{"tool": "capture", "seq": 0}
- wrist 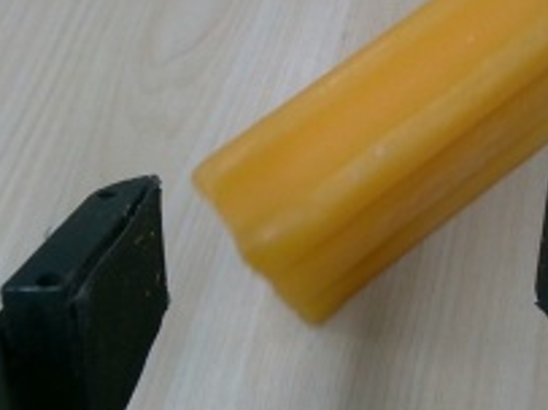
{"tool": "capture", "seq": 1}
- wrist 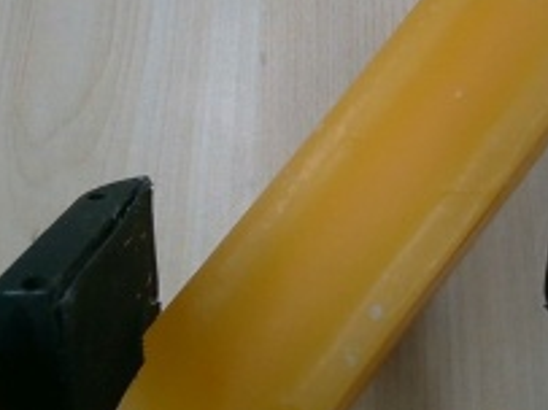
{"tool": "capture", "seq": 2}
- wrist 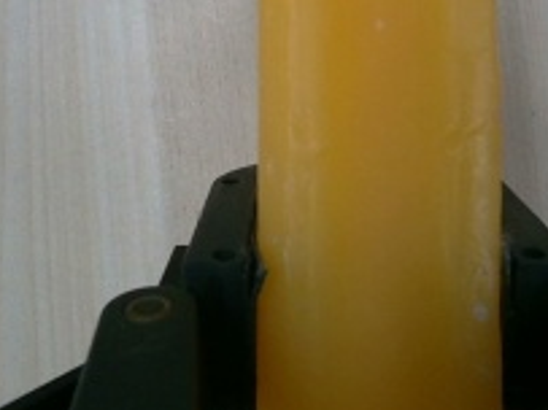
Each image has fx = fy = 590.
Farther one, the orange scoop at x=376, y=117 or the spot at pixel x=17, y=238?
The spot at pixel x=17, y=238.

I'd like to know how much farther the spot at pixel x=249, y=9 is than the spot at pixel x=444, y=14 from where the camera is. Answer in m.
Approximately 0.076 m.

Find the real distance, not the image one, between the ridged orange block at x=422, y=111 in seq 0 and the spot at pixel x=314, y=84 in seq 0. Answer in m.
Approximately 0.025 m.

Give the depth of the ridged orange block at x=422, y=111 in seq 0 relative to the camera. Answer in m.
Approximately 0.122 m.

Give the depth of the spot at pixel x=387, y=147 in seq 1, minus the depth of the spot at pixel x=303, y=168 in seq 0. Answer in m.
-0.036 m.

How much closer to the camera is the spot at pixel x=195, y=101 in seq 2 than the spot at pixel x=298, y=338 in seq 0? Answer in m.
0.036 m.

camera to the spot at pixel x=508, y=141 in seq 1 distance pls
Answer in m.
Approximately 0.084 m.

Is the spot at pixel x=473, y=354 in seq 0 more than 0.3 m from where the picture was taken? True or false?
False.

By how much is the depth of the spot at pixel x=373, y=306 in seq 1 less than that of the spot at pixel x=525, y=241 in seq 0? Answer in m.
0.094 m.

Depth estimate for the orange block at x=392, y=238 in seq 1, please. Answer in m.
Approximately 0.085 m.

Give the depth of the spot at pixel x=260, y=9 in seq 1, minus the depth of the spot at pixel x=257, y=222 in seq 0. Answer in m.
0.058 m.

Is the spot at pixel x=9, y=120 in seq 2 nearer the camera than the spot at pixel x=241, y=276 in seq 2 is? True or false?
False.

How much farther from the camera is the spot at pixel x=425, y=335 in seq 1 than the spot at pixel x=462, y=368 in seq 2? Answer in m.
0.076 m.

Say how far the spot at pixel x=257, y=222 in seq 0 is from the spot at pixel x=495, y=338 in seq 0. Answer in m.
Approximately 0.090 m.

